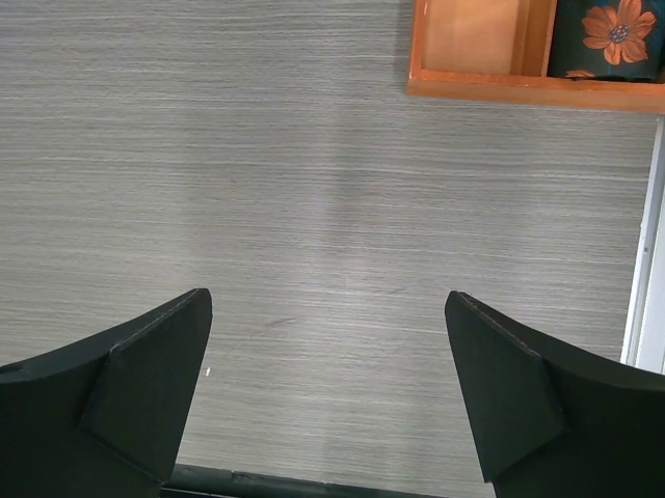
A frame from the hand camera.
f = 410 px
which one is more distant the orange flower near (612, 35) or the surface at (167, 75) The surface at (167, 75).
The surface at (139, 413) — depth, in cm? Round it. 10 centimetres.
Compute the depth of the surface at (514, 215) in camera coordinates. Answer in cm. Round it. 33 centimetres.
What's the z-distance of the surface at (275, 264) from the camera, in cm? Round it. 35 centimetres.
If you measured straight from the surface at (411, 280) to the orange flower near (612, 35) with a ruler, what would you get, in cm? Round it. 21 centimetres.
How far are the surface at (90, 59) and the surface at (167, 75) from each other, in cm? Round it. 7 centimetres.
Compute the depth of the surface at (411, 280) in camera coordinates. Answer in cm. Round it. 34 centimetres.
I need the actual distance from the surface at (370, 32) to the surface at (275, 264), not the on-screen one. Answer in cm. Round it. 20 centimetres.
